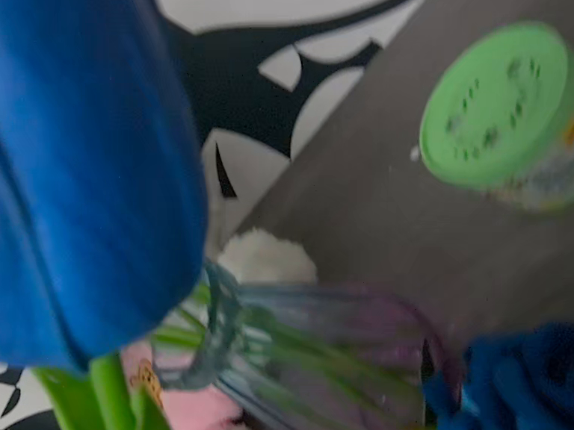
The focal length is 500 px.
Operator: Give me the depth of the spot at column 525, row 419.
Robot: 0.148m
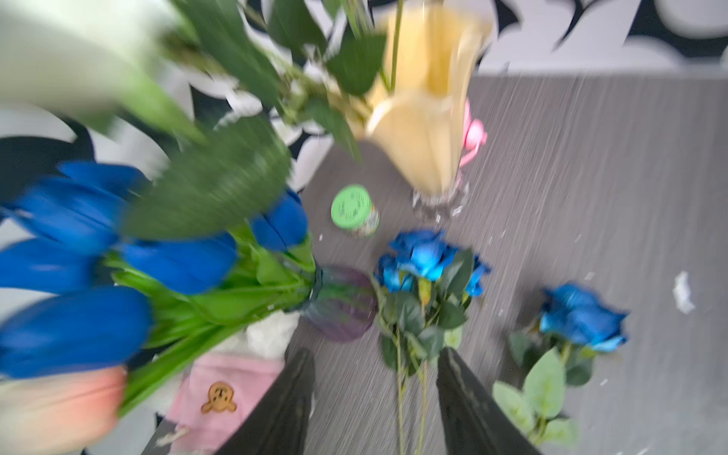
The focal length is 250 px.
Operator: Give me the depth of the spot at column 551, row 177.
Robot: 0.351m
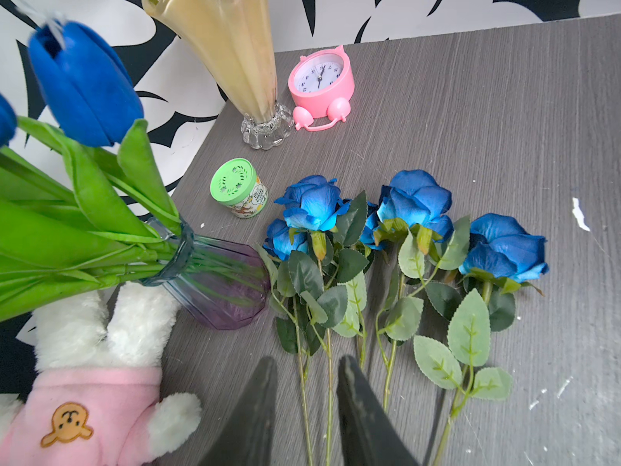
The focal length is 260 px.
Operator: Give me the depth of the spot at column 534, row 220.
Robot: 0.271m
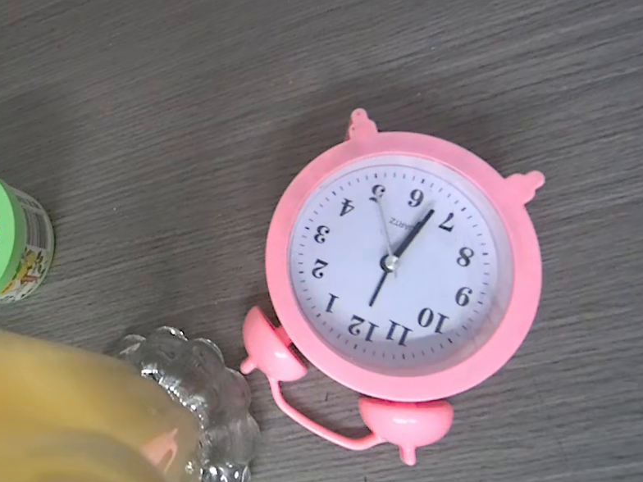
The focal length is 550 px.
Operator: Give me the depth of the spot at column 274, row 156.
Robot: 0.297m
